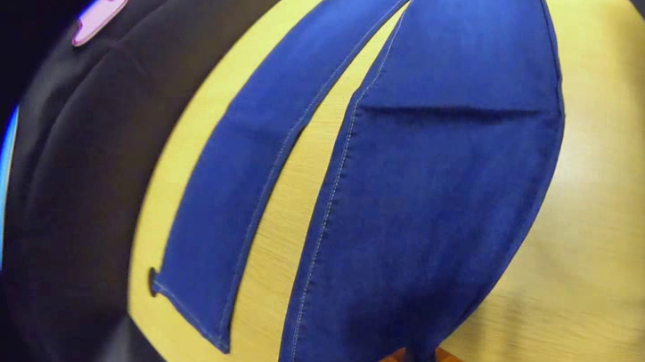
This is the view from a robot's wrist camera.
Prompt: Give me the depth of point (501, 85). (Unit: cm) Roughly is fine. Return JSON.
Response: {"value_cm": 20}

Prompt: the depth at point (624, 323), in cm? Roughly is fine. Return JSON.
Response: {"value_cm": 8}

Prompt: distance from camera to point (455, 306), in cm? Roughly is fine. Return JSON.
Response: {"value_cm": 16}

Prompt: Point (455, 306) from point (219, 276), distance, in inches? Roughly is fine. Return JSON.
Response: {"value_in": 10}

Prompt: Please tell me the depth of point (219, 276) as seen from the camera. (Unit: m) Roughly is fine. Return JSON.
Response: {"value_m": 0.30}

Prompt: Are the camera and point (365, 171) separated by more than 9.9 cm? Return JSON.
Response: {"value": true}

